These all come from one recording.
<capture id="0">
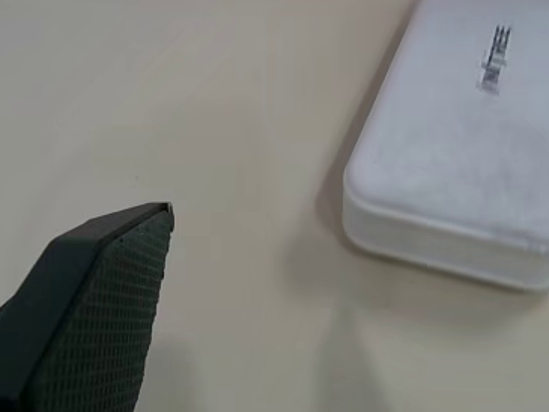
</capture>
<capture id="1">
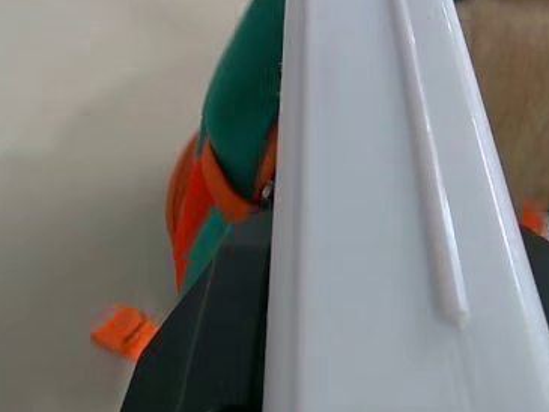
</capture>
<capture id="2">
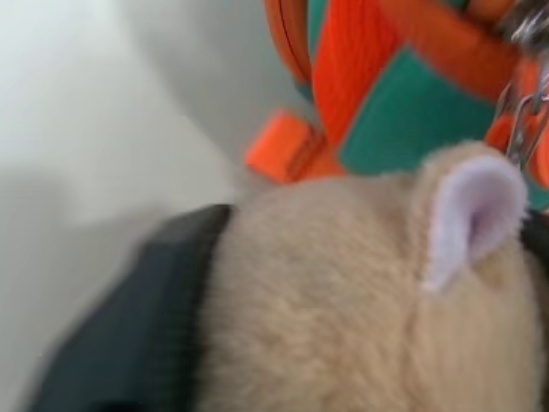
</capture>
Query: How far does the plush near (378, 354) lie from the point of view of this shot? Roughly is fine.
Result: Roughly 0.06 m.
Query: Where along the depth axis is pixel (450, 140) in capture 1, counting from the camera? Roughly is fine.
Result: Pixel (450, 140) in capture 1 sits about 0.07 m away.
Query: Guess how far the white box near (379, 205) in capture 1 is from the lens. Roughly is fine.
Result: Estimated at 0.07 m.
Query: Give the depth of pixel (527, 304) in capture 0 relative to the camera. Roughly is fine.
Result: 0.17 m or so.
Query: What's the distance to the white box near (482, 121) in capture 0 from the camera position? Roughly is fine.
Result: 0.18 m, roughly.
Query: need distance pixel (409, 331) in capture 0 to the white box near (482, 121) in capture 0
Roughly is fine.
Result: About 0.07 m apart.
